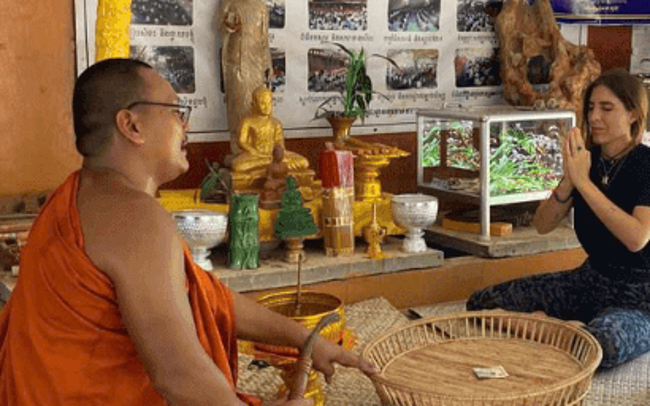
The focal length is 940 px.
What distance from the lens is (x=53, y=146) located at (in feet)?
14.3

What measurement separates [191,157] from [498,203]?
5.12 feet

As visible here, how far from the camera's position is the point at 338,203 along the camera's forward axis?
4329 mm

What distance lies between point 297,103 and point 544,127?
133 cm

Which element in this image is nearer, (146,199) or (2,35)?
(146,199)

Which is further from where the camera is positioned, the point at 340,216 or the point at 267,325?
the point at 340,216

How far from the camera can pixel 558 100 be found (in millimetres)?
5173

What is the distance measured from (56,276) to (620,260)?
2388mm

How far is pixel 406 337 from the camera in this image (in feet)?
10.9

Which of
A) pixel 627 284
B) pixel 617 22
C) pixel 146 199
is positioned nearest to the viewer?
pixel 146 199

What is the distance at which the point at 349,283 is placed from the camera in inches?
171

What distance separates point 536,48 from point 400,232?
4.89 feet

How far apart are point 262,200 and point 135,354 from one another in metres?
2.27

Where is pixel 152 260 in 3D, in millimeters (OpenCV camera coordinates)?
(-350, 118, 2005)

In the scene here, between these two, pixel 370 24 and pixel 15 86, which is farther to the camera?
pixel 370 24

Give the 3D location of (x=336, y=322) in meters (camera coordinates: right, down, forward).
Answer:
(0.04, 0.34, 2.69)

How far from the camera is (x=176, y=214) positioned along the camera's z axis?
4.06 metres

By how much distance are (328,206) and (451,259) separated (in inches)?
27.9

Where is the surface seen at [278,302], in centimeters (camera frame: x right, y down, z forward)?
(-14, 29, 286)

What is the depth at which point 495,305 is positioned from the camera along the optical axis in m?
3.99

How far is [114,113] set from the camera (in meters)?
2.12

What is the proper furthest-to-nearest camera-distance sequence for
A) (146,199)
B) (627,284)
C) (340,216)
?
(340,216) > (627,284) > (146,199)

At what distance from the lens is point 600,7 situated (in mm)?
5794
